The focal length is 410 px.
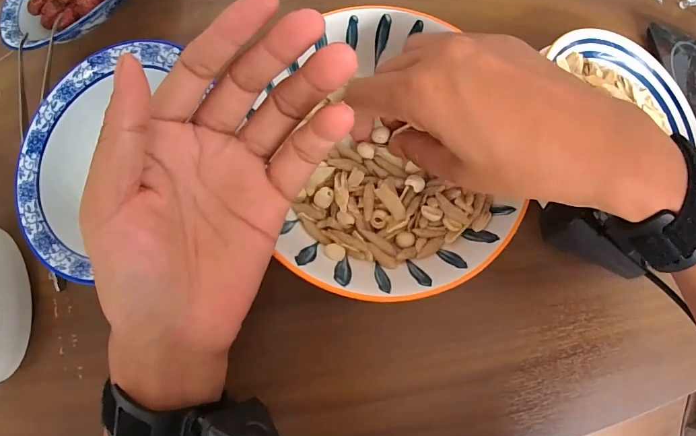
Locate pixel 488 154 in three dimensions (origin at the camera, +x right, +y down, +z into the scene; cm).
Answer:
(5.9, -2.9, 17.0)

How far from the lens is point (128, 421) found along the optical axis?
0.155 m

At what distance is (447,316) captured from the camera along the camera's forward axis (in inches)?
10.19

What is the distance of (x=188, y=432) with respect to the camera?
0.168 m

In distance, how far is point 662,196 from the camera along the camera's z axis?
13.6cm

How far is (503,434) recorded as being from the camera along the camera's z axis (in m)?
0.251

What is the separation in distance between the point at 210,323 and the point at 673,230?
0.678 feet

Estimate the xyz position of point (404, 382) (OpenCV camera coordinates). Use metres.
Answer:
(0.035, 0.106, 0.250)

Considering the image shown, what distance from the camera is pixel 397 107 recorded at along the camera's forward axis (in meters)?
0.186

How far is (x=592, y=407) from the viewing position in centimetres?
26.3

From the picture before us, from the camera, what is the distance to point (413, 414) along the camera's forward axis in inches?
9.72

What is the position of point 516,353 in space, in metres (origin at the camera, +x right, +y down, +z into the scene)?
(0.119, 0.094, 0.263)

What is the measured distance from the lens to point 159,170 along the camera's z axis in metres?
0.160

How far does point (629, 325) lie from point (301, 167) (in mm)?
294
